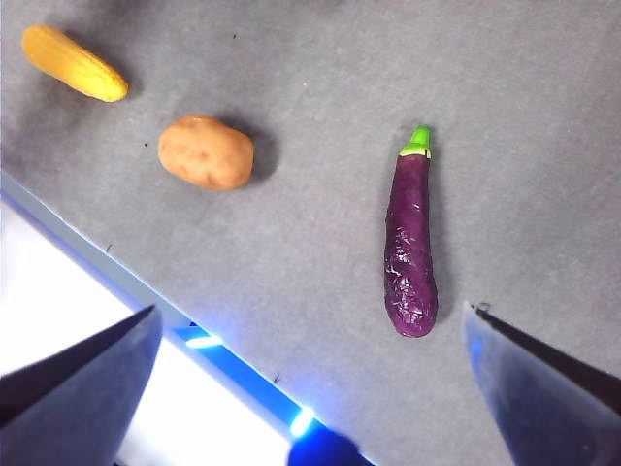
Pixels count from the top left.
The eggplant has a depth from the camera of 13.5 inches.
The true width of the potato is 2.3 inches.
Side to side, the width of the eggplant is about 1.3 inches.
The real-world width of the yellow vegetable is close to 1.7 inches.
Measured along its longest side, the eggplant is about 6.1 inches.
